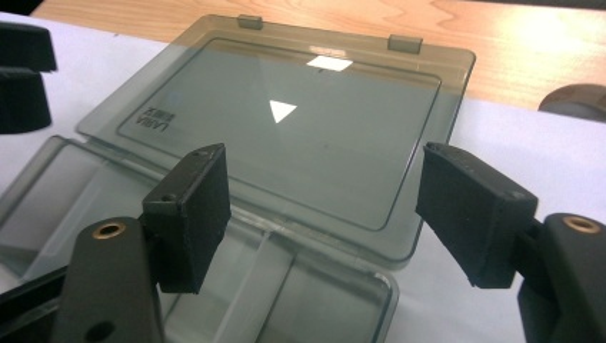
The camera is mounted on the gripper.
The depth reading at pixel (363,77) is 19.2 cm.
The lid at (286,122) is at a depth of 19.1 cm.
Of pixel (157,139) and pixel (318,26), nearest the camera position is pixel (157,139).
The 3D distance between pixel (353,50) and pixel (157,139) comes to 13.8 cm.
